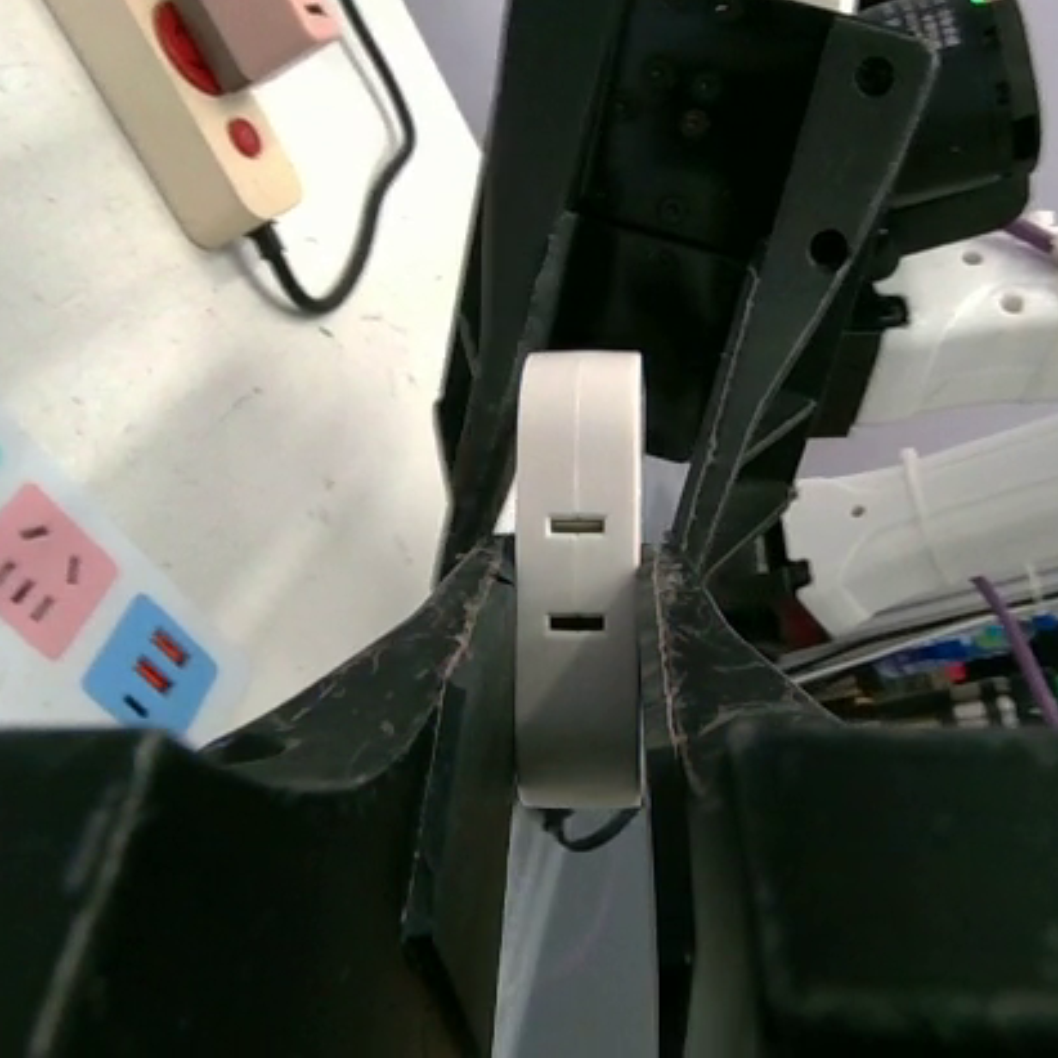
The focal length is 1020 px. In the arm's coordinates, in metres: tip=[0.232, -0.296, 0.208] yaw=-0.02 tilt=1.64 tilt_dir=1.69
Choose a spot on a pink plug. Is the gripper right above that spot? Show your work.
Pink plug: pixel (243, 11)
Going straight down, the gripper lands: left of the image
Gap right in the image ~ -0.052 m, ignoring height (the point only appears right of the landing spot because of the viewpoint)
Gap up in the image ~ 0.273 m
Image right, in the arm's axes = (cos(yaw), sin(yaw)) = (cos(-0.02), sin(-0.02)) = (1.000, -0.020)
Image up, in the arm's axes = (-sin(yaw), cos(yaw)) = (0.020, 1.000)
Move = gap right * image right + gap up * image up = -0.052 * (1.000, -0.020) + 0.273 * (0.020, 1.000) = (-0.047, 0.274) m
New position = tip + move = (0.232, -0.296) + (-0.047, 0.274) = (0.185, -0.022) m
Distance to move = sqrt((-0.047)**2 + 0.274**2) = 0.278 m
Lined up (within 0.02 m)? 0.278 >= 0.02, so no
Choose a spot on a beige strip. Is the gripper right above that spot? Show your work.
Beige strip: pixel (129, 68)
Going straight down, the gripper lands: left of the image
Gap right in the image ~ -0.058 m, ignoring height (the point only appears right of the landing spot because of the viewpoint)
Gap up in the image ~ 0.257 m
Image right, in the arm's axes = (cos(yaw), sin(yaw)) = (cos(-0.02), sin(-0.02)) = (1.000, -0.020)
Image up, in the arm's axes = (-sin(yaw), cos(yaw)) = (0.020, 1.000)
Move = gap right * image right + gap up * image up = -0.058 * (1.000, -0.020) + 0.257 * (0.020, 1.000) = (-0.053, 0.258) m
New position = tip + move = (0.232, -0.296) + (-0.053, 0.258) = (0.179, -0.038) m
Distance to move = sqrt((-0.053)**2 + 0.258**2) = 0.263 m
Lined up (within 0.02 m)? 0.263 >= 0.02, so no
